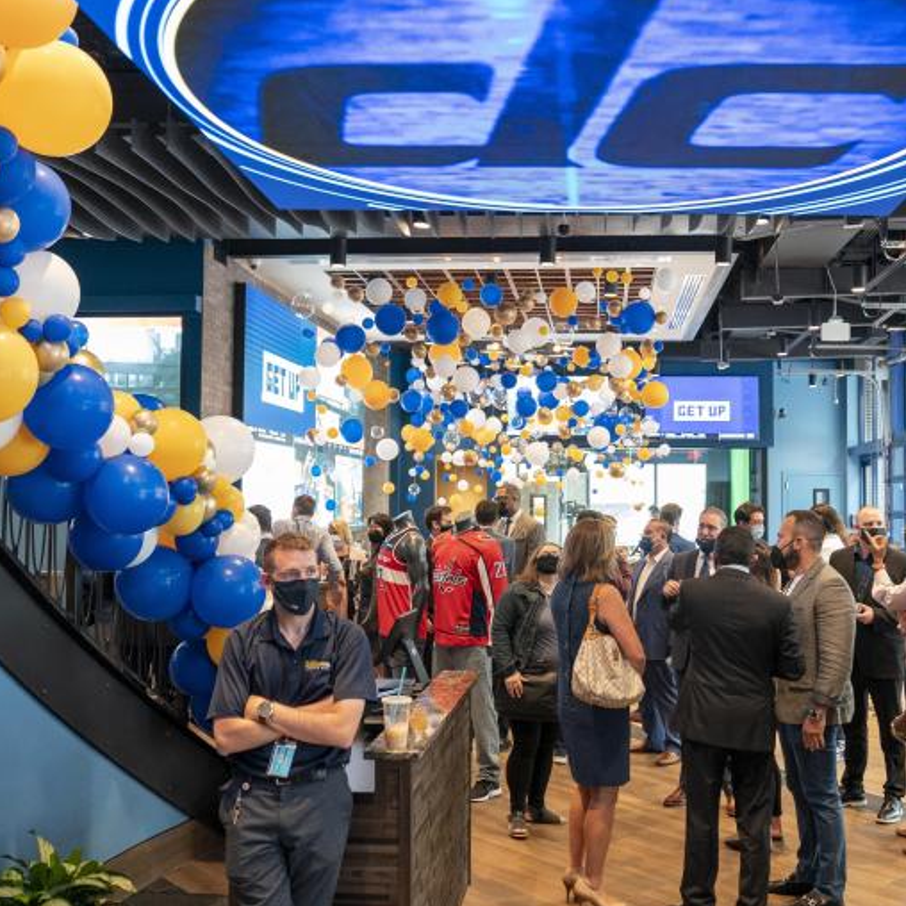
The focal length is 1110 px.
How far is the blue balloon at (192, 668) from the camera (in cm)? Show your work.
Endpoints: (192, 641), (192, 696)
Real size ≈ 22.1 cm
Size in pixels = 696 - 641 = 55 px
Distance from the camera = focal length · real size / size in pixels = 1110 · 22.1 / 55 = 446.0 cm
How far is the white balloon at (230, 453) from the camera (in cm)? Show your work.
Endpoints: (230, 416), (230, 482)
Real size ≈ 25.7 cm
Size in pixels = 482 - 416 = 66 px
Distance from the camera = focal length · real size / size in pixels = 1110 · 25.7 / 66 = 432.2 cm
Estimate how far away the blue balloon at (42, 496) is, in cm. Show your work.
Endpoints: (6, 482), (78, 513)
Real size ≈ 25.1 cm
Size in pixels = √((78 - 6)² + (513 - 482)²) = 78 px
Distance from the camera = focal length · real size / size in pixels = 1110 · 25.1 / 78 = 357.2 cm
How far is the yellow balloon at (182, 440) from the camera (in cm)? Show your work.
Endpoints: (172, 407), (172, 481)
Real size ≈ 26.6 cm
Size in pixels = 481 - 407 = 74 px
Distance from the camera = focal length · real size / size in pixels = 1110 · 26.6 / 74 = 399.0 cm
